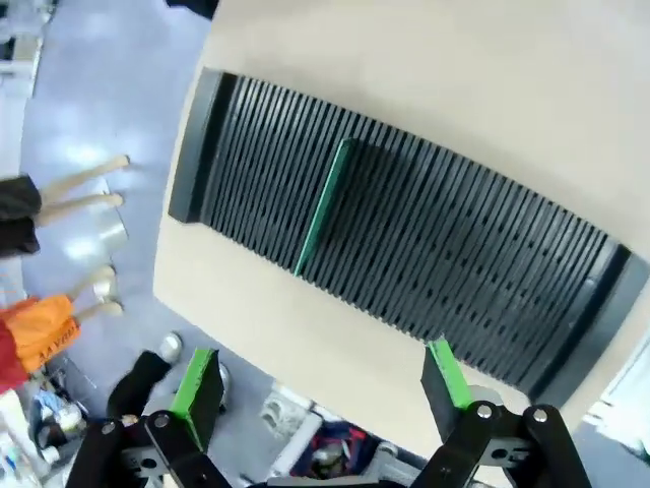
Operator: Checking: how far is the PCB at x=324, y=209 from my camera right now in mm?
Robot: 353 mm.
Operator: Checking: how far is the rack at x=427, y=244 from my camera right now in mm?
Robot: 328 mm.
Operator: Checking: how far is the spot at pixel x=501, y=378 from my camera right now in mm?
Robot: 327 mm.
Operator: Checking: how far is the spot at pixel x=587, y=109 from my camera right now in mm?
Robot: 260 mm.
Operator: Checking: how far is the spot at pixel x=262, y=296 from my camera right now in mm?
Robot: 433 mm.
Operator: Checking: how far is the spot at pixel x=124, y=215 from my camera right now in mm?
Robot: 1965 mm.
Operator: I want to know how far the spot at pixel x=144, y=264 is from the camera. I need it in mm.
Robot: 1912 mm.
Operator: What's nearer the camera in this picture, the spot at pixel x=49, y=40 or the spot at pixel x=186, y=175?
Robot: The spot at pixel x=186, y=175.
